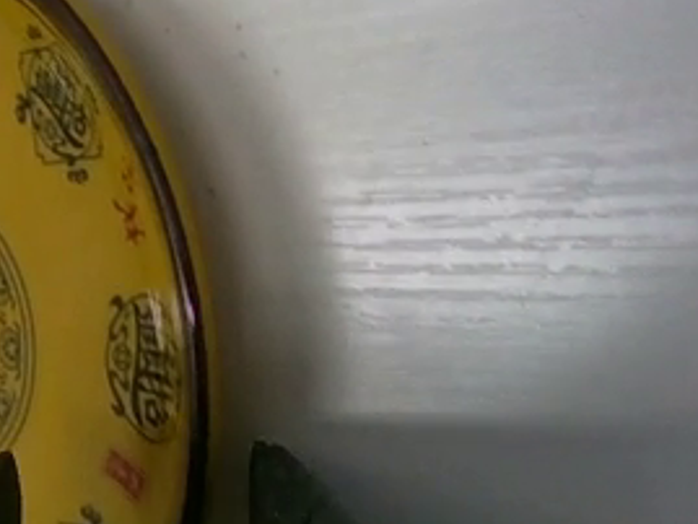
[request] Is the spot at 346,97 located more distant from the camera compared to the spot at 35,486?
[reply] no
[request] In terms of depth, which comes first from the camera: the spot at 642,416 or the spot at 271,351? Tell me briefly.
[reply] The spot at 642,416 sits closer.
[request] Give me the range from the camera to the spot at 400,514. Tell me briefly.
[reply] Depth: 136 millimeters.
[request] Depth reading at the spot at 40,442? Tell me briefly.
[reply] Estimated at 164 millimeters.
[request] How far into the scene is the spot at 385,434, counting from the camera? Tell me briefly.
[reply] About 136 millimeters from the camera.
